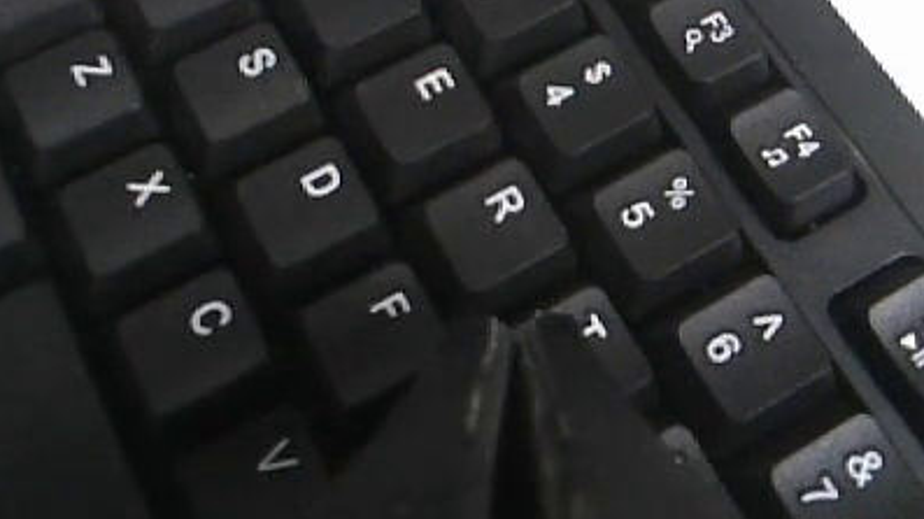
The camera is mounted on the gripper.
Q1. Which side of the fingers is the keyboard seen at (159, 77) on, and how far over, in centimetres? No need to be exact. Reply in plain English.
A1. Laterally, the keyboard seen at (159, 77) lies away from the gripper tips by 5 centimetres left.

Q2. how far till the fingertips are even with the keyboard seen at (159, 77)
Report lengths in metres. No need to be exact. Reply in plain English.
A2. The axial distance from the jaws to the keyboard seen at (159, 77) is 0.04 metres.

